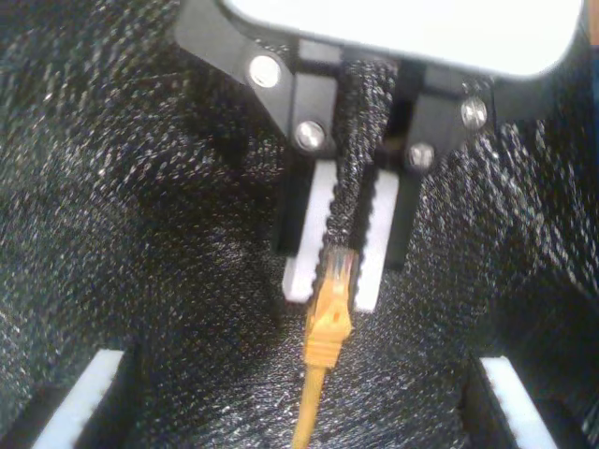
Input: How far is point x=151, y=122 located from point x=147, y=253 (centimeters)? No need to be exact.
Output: 11 cm
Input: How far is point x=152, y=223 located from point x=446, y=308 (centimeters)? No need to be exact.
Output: 25 cm
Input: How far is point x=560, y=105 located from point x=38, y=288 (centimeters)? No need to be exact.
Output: 46 cm
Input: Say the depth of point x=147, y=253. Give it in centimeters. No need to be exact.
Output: 45 cm
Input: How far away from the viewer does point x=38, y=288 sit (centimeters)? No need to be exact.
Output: 44 cm
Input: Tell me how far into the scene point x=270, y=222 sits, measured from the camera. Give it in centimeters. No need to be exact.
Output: 46 cm
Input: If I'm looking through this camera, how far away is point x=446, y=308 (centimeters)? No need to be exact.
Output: 47 cm
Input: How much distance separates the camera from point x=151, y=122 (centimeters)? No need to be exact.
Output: 46 cm
